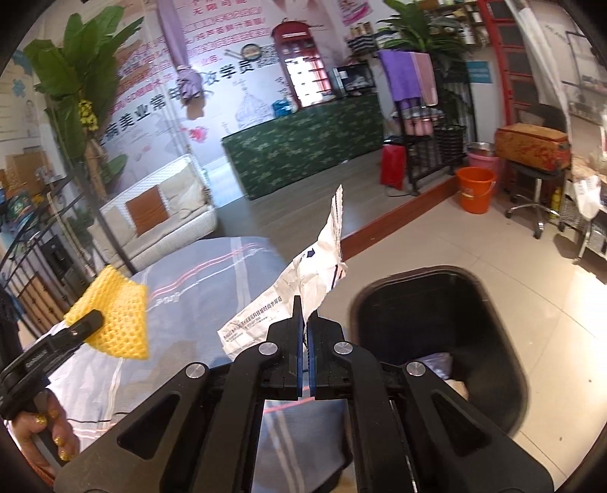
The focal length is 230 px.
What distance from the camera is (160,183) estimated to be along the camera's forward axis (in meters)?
1.638

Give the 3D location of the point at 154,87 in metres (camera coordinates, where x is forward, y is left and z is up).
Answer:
(1.723, 1.653, 1.744)

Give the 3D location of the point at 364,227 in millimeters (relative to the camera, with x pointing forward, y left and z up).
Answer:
(1325, -344, 110)

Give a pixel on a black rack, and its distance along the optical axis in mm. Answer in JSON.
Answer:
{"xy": [409, 158], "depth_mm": 1312}

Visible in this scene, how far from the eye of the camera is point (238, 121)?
2.300 metres

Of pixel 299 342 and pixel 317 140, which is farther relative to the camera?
pixel 317 140

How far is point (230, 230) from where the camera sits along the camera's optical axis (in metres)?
1.915

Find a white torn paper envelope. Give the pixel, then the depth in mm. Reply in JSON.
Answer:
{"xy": [303, 281], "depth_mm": 125}

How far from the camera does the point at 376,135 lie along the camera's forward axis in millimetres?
2495

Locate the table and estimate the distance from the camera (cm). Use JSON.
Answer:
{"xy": [197, 296], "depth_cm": 40.6}

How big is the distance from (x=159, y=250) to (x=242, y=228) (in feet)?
2.346

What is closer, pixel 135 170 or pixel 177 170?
pixel 177 170

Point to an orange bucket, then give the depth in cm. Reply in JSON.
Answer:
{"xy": [476, 190], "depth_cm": 117.2}

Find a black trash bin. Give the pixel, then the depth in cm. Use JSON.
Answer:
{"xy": [428, 326], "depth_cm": 36.9}

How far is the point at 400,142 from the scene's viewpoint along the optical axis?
142.4cm

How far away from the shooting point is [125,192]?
5.086 ft

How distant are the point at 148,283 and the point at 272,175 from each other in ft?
6.436

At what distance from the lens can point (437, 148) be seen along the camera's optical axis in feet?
4.885

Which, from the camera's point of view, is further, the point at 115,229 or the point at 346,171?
the point at 346,171

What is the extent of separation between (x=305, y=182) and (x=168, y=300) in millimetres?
2033

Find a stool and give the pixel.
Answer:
[538,191]

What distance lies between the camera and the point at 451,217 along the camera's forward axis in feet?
4.372

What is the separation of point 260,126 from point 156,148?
120.4 cm
